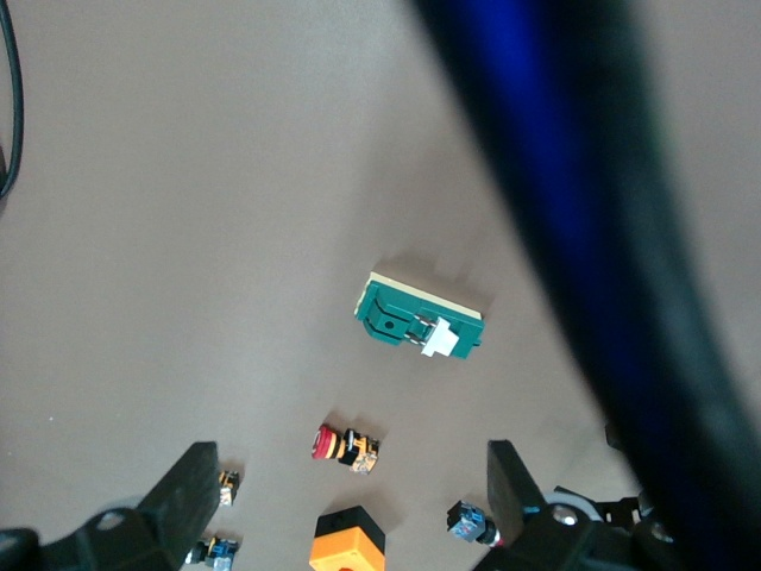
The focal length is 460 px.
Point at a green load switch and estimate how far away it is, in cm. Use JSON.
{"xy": [400, 314], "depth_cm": 41.4}
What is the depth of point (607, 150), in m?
0.38
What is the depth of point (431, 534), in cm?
65.0
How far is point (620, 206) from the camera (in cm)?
40.2
